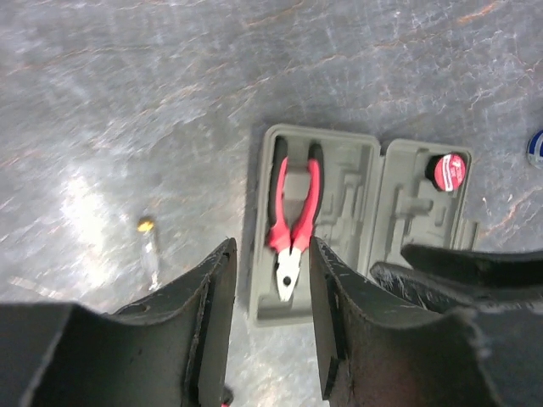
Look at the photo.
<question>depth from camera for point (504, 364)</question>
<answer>~1.2 in</answer>
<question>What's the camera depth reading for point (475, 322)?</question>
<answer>~1.3 in</answer>
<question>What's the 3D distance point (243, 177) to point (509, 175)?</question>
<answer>~14.2 in</answer>
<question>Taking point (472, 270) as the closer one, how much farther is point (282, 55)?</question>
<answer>~2.8 in</answer>
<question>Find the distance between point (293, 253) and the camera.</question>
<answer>~12.9 in</answer>
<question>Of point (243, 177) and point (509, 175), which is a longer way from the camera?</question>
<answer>Point (509, 175)</answer>
